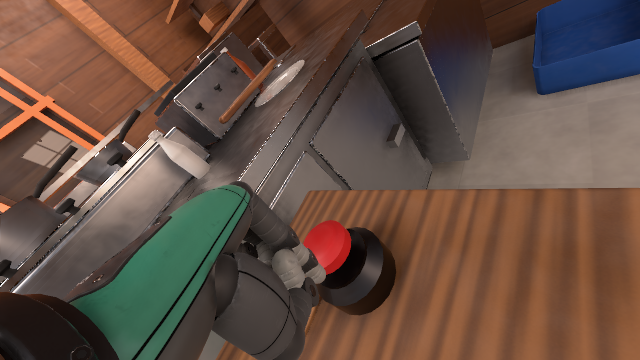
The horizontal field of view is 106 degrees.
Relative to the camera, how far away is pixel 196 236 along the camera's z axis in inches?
3.48

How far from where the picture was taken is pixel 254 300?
9.0cm

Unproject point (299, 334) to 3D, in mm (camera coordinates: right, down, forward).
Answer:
(-9, 71, 111)

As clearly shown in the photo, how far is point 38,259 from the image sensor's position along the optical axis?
63.3cm

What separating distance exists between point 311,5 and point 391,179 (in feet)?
6.45

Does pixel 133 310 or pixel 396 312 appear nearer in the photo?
pixel 133 310

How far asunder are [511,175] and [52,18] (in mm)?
3632

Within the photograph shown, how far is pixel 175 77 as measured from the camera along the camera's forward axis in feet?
8.94

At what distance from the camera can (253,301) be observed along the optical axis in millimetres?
89

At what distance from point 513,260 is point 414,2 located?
3.436 feet

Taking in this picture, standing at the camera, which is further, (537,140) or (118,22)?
(118,22)

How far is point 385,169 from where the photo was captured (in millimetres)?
989

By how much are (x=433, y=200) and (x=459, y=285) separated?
0.389 ft

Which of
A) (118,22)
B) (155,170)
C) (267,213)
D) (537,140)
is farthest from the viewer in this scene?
(118,22)

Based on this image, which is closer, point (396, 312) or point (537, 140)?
point (396, 312)

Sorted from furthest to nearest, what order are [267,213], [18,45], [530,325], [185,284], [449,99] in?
[18,45]
[449,99]
[530,325]
[267,213]
[185,284]

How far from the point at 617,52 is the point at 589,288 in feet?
5.00

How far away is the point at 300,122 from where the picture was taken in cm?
66.5

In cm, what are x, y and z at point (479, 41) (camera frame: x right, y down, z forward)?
(93.7, -81.4, 142.9)

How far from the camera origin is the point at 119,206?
2.324 ft

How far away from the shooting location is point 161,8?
8.724 ft

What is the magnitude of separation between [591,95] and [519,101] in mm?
283

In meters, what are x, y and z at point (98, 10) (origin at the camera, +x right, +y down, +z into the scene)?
(-2.101, -1.608, 2.307)
